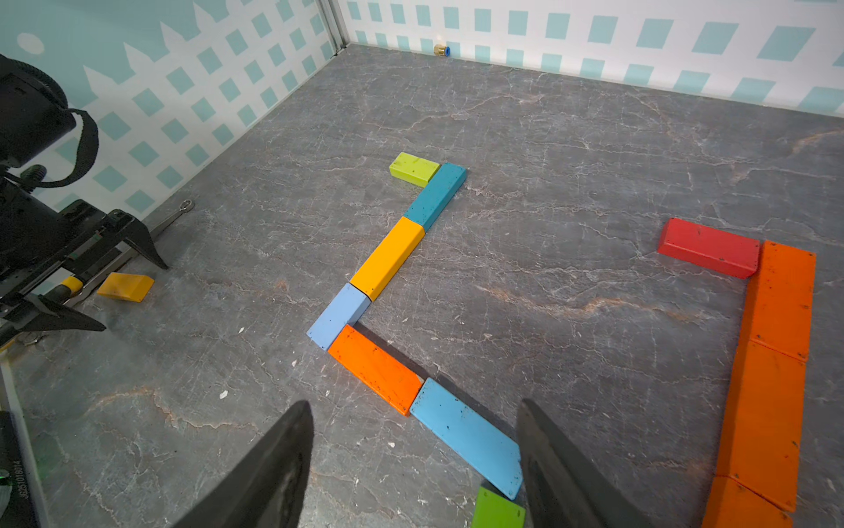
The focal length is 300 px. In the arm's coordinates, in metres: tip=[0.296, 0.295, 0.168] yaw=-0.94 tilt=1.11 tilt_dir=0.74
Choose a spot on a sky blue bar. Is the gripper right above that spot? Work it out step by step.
Sky blue bar: at (466, 434)
Going straight down, the gripper lands at: (458, 461)
Offset right in the image ≈ 0.008 m
Offset up in the image ≈ 0.014 m
Image right, in the arm's axes = (cos(yaw), sin(yaw)) = (cos(-0.94), sin(-0.94)) = (0.590, -0.808)
Image up, in the arm's axes = (-sin(yaw), cos(yaw)) = (0.808, 0.590)
Move = offset right × image right + offset up × image up = 0.008 × (0.590, -0.808) + 0.014 × (0.808, 0.590) = (0.016, 0.002) m
Goal = tip + move = (0.296, 0.295) + (0.016, 0.002) = (0.312, 0.297) m
Length of the move = √(0.016² + 0.002²) = 0.016 m
Lined up (within 0.02 m)? 0.016 < 0.02, so yes
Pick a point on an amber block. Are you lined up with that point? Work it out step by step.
Amber block: at (387, 257)
Going straight down, the gripper lands at: (458, 461)
Offset right in the image ≈ -0.058 m
Offset up in the image ≈ 0.164 m
Image right, in the arm's axes = (cos(yaw), sin(yaw)) = (cos(-0.94), sin(-0.94)) = (0.590, -0.808)
Image up, in the arm's axes = (-sin(yaw), cos(yaw)) = (0.808, 0.590)
Move = offset right × image right + offset up × image up = -0.058 × (0.590, -0.808) + 0.164 × (0.808, 0.590) = (0.098, 0.144) m
Goal = tip + move = (0.296, 0.295) + (0.098, 0.144) = (0.394, 0.439) m
Length of the move = √(0.098² + 0.144²) = 0.174 m
Lined up (within 0.02 m)? 0.174 ≥ 0.02, so no
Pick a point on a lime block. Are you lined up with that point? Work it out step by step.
Lime block: at (414, 167)
Going straight down, the gripper lands at: (458, 461)
Offset right in the image ≈ -0.031 m
Offset up in the image ≈ 0.285 m
Image right, in the arm's axes = (cos(yaw), sin(yaw)) = (cos(-0.94), sin(-0.94)) = (0.590, -0.808)
Image up, in the arm's axes = (-sin(yaw), cos(yaw)) = (0.808, 0.590)
Move = offset right × image right + offset up × image up = -0.031 × (0.590, -0.808) + 0.285 × (0.808, 0.590) = (0.212, 0.193) m
Goal = tip + move = (0.296, 0.295) + (0.212, 0.193) = (0.508, 0.488) m
Length of the move = √(0.212² + 0.193²) = 0.287 m
Lined up (within 0.02 m)? 0.287 ≥ 0.02, so no
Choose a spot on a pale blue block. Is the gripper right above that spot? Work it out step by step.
Pale blue block: at (337, 316)
Going straight down, the gripper lands at: (458, 461)
Offset right in the image ≈ -0.106 m
Offset up in the image ≈ 0.108 m
Image right, in the arm's axes = (cos(yaw), sin(yaw)) = (cos(-0.94), sin(-0.94)) = (0.590, -0.808)
Image up, in the arm's axes = (-sin(yaw), cos(yaw)) = (0.808, 0.590)
Move = offset right × image right + offset up × image up = -0.106 × (0.590, -0.808) + 0.108 × (0.808, 0.590) = (0.025, 0.149) m
Goal = tip + move = (0.296, 0.295) + (0.025, 0.149) = (0.321, 0.444) m
Length of the move = √(0.025² + 0.149²) = 0.151 m
Lined up (within 0.02 m)? 0.151 ≥ 0.02, so no
